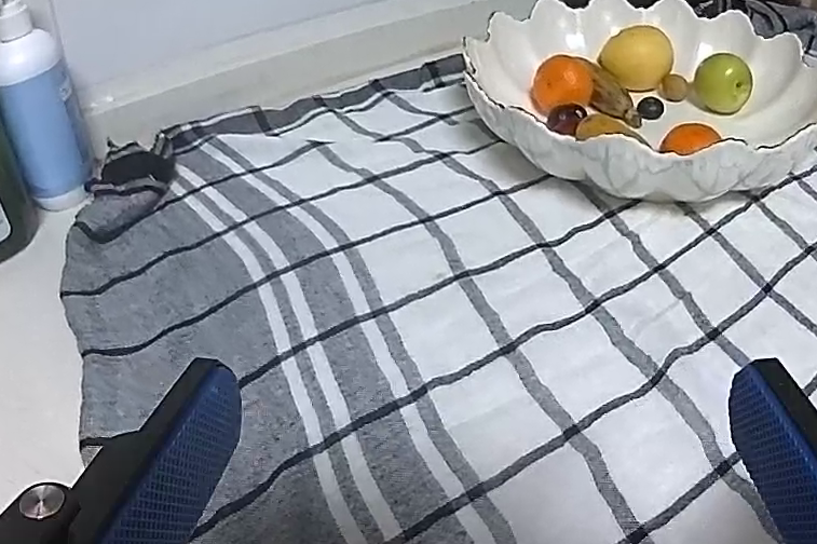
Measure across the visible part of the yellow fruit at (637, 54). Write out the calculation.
True size ~ 5.5 cm
Edges: (616, 34), (664, 79)
Apparent size = sqrt((664 - 616)**2 + (79 - 34)**2) = 66 px
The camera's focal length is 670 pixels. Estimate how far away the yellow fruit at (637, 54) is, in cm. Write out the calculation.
Distance = focal length * true size / apparent size = 670 * 5.5 / 66 = 55.8 cm
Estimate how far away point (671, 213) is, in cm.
42.6
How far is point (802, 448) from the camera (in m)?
0.078
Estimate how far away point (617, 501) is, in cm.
25.3
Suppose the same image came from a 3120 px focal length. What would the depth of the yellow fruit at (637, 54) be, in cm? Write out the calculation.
Distance = focal length * true size / apparent size = 3120 * 5.5 / 66 = 260.0 cm
